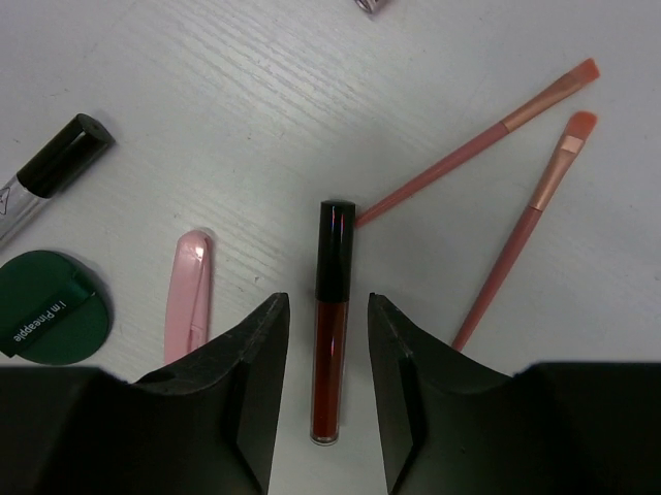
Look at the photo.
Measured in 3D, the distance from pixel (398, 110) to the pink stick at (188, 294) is 10.9 cm.
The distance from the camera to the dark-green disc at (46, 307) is 16.4 cm.
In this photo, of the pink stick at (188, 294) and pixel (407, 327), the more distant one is the pink stick at (188, 294).
